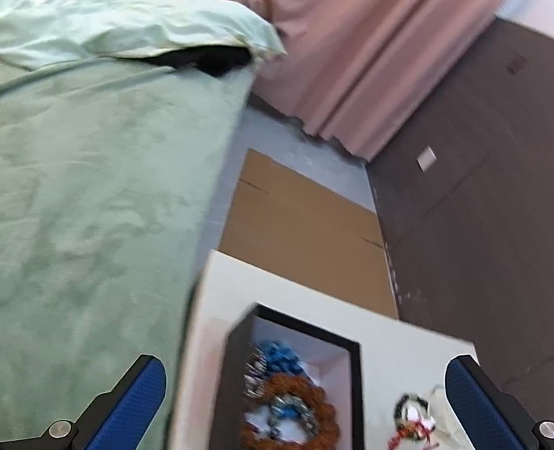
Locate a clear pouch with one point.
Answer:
(445, 412)

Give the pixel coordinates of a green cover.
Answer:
[1,219]

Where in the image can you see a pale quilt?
(55, 6)

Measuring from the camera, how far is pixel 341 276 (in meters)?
1.133

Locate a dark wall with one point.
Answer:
(545, 181)

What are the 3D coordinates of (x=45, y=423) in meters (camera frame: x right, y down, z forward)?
(-0.162, 0.127, 0.157)

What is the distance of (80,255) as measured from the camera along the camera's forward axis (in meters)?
0.258

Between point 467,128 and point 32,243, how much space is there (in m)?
1.434

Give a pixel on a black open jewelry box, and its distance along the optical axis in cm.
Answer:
(358, 403), 23.3 cm

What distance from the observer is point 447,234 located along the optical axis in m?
1.084

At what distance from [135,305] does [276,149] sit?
1.320 m

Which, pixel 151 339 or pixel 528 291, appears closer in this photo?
pixel 151 339

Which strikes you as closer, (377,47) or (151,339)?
(151,339)

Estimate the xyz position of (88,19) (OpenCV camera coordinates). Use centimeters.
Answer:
(-34.7, -38.1, 45.6)

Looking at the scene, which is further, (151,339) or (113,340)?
(151,339)

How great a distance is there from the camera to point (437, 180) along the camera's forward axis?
1.246 meters

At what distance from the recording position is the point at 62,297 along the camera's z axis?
225mm

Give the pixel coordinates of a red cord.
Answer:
(409,432)

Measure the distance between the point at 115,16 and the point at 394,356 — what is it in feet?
2.367

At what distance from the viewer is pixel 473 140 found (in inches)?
44.44

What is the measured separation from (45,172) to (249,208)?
0.860 m

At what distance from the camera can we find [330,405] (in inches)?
9.70

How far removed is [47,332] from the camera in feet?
0.658
